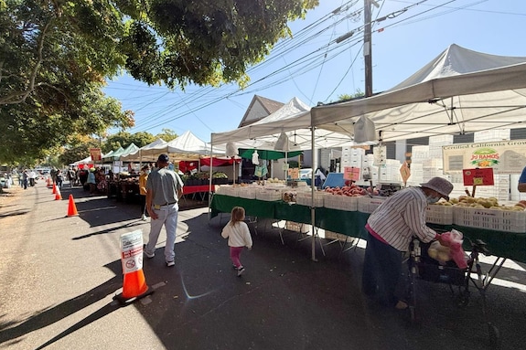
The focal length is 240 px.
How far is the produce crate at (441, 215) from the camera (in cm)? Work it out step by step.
Edges: (426, 214), (452, 214)
True size ≈ 36.4 cm
Size in pixels = 452 - 426 = 26 px
Depth = focal length * true size / size in pixels = 240 * 36.4 / 26 = 336.0 cm
